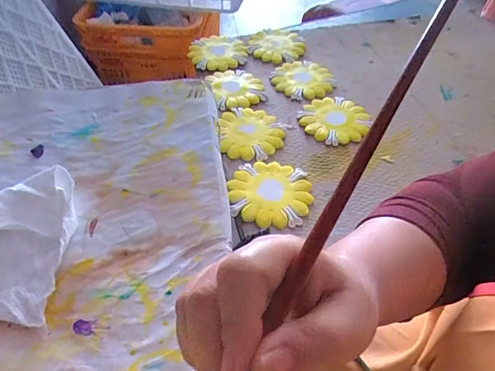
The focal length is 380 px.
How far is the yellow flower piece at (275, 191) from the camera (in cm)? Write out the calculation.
Opposite edges: (228, 197), (313, 197)
Actual size ~ 12.7 cm
Size in the image = 313 - 228 = 85 px
Distance = focal length * actual size / size in the image = 380 * 12.7 / 85 = 56.8 cm
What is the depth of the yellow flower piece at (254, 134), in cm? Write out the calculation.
Opposite edges: (218, 127), (290, 127)
Actual size ~ 12.6 cm
Size in the image = 290 - 218 = 72 px
Distance = focal length * actual size / size in the image = 380 * 12.6 / 72 = 66.5 cm
